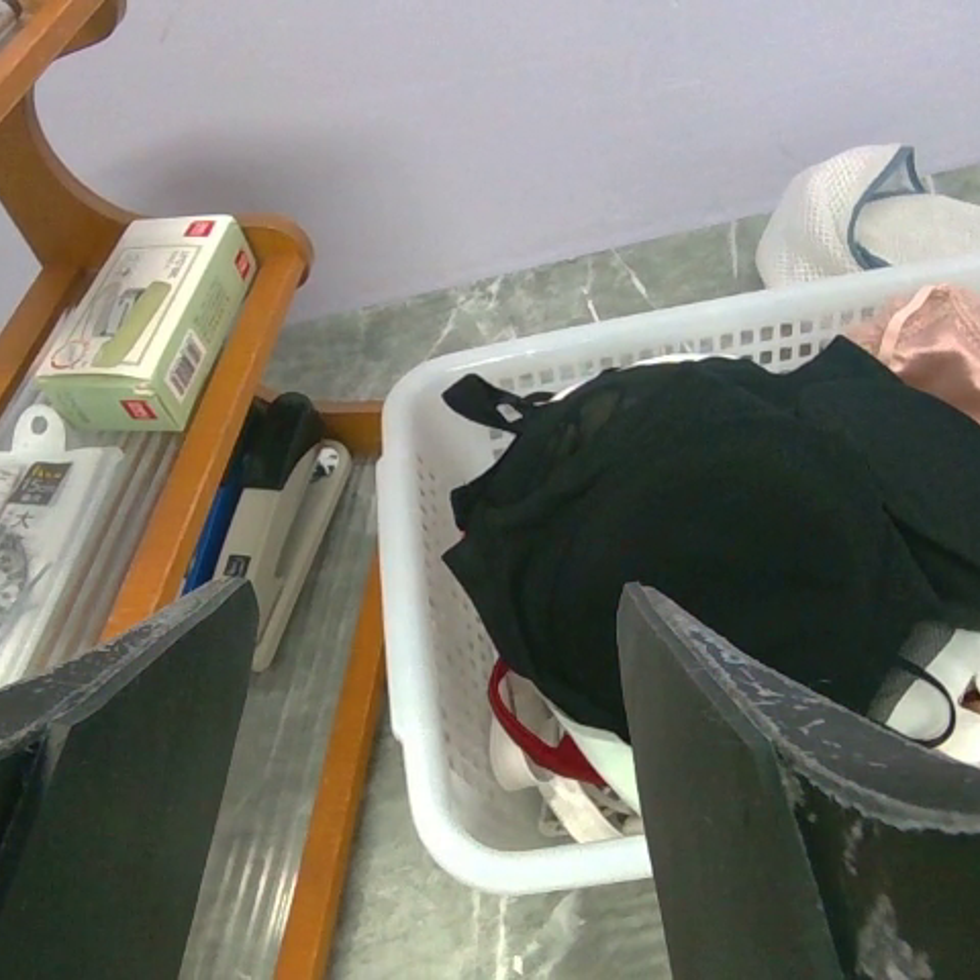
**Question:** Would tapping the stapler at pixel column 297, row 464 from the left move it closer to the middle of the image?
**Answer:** yes

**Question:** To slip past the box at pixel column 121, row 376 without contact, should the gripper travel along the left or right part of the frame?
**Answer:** right

